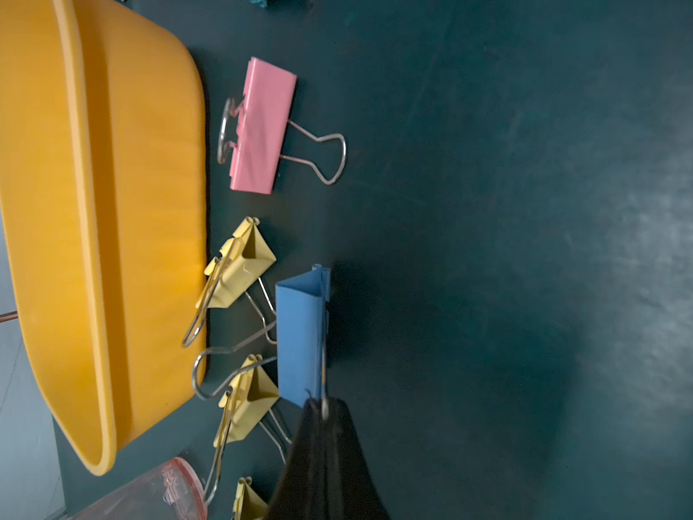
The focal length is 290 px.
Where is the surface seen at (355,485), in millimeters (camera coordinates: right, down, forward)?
(2, 44, 62)

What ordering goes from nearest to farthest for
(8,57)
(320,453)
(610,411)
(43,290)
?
(320,453)
(610,411)
(8,57)
(43,290)

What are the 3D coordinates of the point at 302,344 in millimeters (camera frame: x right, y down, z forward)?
(-16, 28, 104)

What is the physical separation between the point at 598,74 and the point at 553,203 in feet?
0.10

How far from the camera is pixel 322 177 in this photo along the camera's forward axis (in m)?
0.12

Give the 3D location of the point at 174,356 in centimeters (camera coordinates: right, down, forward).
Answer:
(-10.0, 5.2, 16.3)

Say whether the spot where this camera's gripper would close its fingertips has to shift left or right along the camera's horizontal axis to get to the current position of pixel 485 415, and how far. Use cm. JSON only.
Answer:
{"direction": "right", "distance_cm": 5.5}

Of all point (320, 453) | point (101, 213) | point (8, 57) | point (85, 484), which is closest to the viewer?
point (320, 453)

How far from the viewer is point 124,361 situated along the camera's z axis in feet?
0.44

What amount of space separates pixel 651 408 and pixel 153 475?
296mm

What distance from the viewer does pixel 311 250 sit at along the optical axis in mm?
134

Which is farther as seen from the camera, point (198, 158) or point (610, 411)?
point (198, 158)

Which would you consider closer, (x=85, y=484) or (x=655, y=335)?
(x=655, y=335)

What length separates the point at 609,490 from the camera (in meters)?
0.09

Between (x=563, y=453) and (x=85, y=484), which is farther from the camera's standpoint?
(x=85, y=484)

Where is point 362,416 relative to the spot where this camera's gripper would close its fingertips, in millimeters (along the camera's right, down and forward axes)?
(14, 19, 39)

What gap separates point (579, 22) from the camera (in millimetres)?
78

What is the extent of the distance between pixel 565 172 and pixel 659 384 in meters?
0.06

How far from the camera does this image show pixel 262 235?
0.15 m

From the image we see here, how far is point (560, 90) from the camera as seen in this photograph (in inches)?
3.25

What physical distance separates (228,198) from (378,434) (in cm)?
13.4

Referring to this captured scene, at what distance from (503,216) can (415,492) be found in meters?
0.11

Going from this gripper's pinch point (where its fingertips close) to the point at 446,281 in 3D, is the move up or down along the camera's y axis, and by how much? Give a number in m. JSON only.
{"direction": "up", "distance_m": 0.041}

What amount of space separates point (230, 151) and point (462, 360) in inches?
5.63

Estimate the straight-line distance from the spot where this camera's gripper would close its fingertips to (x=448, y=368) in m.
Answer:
0.05

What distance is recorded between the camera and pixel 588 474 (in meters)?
0.10

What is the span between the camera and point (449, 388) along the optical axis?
0.11 metres
